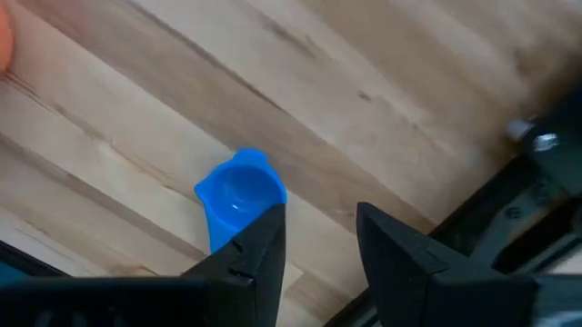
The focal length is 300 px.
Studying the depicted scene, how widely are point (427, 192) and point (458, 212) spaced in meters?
0.028

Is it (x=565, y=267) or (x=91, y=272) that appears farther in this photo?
(x=91, y=272)

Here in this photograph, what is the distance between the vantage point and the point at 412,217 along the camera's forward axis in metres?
0.220

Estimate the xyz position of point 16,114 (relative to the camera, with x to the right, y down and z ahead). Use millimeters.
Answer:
(-189, -33, 196)

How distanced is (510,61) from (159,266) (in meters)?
0.293

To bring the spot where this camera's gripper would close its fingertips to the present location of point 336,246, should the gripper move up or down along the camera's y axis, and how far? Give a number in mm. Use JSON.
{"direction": "down", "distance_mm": 46}

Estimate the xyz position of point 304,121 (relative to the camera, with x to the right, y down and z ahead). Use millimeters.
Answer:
(5, -28, 193)

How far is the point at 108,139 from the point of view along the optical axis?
7.93 inches

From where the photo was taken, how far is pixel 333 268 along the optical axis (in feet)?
0.789

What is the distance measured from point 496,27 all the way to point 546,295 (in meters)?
0.184

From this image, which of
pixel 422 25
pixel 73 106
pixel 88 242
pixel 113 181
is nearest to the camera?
pixel 422 25

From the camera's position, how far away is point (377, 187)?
21.1 cm

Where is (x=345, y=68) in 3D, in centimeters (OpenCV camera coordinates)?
(2.9, -5.9, 18.0)

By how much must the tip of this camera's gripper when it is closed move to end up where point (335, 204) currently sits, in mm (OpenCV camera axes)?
(18, 11, 108)

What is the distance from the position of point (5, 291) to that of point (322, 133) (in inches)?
6.83

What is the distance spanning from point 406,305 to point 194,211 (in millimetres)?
184

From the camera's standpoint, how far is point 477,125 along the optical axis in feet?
0.627

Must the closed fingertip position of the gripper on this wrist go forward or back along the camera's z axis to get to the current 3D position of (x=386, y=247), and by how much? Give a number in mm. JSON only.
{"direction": "back", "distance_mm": 31}

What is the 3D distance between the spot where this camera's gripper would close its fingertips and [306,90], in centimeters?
10.1

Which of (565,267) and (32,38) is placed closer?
(32,38)

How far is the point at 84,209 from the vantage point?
8.83 inches

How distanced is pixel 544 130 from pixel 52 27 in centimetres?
29.6

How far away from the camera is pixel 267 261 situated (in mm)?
68

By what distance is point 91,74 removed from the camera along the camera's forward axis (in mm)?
185

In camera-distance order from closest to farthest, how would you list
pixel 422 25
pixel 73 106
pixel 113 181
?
pixel 422 25
pixel 73 106
pixel 113 181

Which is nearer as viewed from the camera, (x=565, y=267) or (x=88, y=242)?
(x=565, y=267)

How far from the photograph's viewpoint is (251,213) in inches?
7.97
